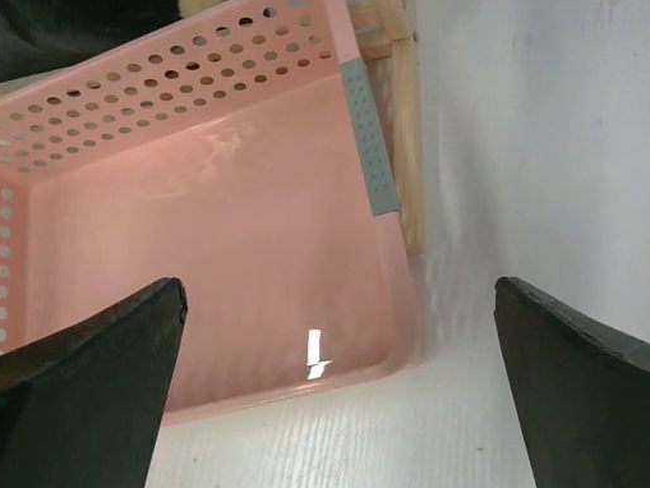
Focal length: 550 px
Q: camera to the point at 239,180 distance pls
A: around 359mm
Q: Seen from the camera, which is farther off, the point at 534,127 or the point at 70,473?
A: the point at 534,127
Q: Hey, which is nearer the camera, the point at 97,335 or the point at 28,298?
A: the point at 97,335
